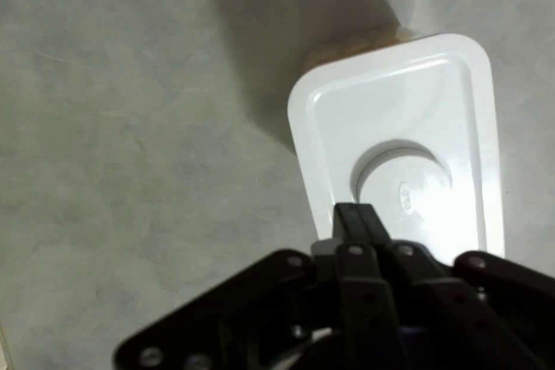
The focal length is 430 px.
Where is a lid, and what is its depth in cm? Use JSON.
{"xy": [390, 109], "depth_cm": 24.2}
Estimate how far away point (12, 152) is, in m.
0.45
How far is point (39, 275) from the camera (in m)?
0.52
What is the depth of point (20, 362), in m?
0.58
